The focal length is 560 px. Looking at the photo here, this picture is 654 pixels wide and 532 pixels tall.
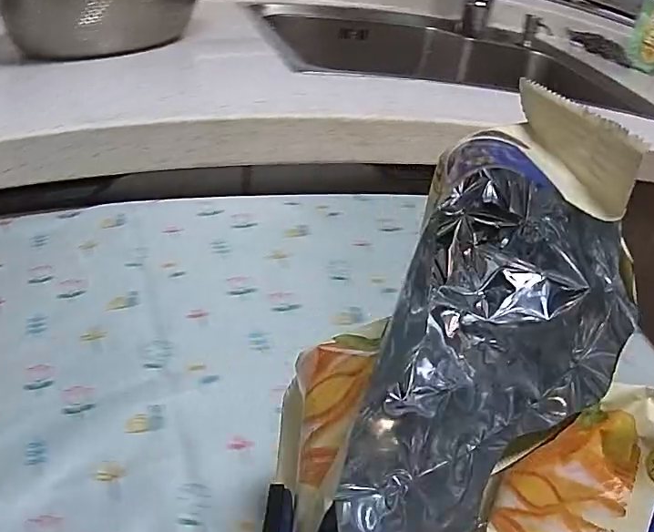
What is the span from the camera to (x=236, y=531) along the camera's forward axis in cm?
21.2

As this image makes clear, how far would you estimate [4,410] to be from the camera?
248 mm

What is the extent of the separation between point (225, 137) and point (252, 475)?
0.259m

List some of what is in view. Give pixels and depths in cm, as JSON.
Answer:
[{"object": "sink", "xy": [436, 39], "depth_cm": 90.5}, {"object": "torn snack wrapper", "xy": [498, 328], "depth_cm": 12.4}, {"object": "white counter", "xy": [136, 118], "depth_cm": 38.9}, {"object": "steel colander", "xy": [98, 0], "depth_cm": 48.0}, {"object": "soap bottle", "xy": [651, 27], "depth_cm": 93.1}]

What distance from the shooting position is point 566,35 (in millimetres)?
1040

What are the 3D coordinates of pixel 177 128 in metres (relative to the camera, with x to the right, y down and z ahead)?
(-0.107, -0.102, 0.393)

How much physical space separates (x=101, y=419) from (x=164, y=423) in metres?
0.033

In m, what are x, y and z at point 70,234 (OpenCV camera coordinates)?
(-0.186, -0.028, 0.380)

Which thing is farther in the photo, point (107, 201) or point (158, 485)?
point (107, 201)

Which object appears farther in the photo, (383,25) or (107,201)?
(383,25)

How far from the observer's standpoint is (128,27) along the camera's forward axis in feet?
1.688

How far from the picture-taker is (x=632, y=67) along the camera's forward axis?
0.986 m

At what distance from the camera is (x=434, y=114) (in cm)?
46.4

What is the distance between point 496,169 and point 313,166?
0.329 m

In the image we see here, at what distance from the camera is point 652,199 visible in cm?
59.1

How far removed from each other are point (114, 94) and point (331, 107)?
17.9 cm

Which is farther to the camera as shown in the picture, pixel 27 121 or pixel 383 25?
pixel 383 25

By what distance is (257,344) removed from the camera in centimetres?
30.7
